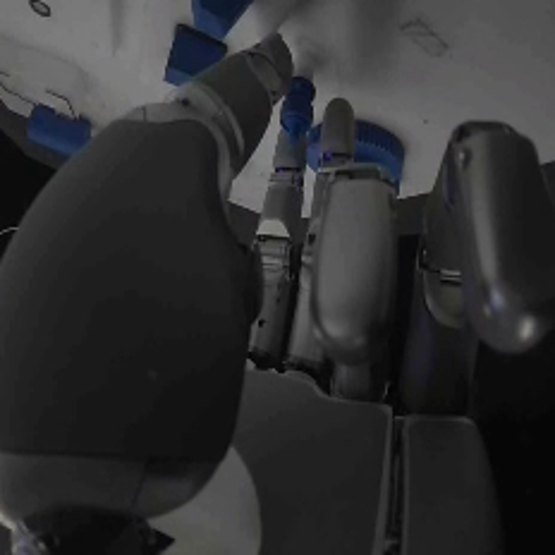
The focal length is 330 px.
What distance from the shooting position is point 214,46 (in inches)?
4.70

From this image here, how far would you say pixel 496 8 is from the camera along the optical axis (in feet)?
0.274

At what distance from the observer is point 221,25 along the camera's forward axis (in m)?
0.085

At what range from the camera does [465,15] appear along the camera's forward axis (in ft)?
0.298

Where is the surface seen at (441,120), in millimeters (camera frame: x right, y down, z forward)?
(87, -60, 153)

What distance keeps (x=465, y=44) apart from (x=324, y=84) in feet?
0.224

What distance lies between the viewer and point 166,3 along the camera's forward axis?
10.2cm

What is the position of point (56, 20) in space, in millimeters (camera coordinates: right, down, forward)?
(-111, -101, 118)

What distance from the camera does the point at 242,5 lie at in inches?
3.36

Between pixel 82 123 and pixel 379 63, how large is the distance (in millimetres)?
257

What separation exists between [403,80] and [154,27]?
11.3 centimetres

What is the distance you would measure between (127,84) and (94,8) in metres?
0.070

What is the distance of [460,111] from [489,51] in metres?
0.040

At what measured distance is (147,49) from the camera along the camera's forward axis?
0.133 metres

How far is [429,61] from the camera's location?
0.383 ft

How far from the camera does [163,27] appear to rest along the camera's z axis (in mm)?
116

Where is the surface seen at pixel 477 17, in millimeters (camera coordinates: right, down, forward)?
(74, -67, 90)
